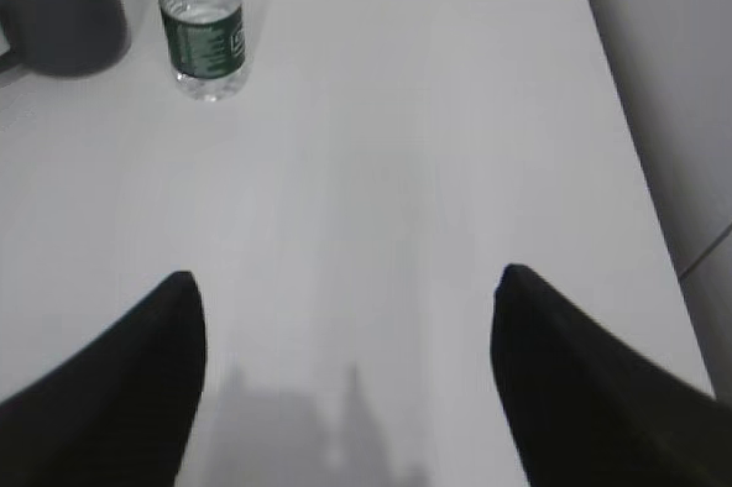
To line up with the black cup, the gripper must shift left.
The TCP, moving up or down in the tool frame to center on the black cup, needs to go 19 mm up.
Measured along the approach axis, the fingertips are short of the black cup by 340 mm.
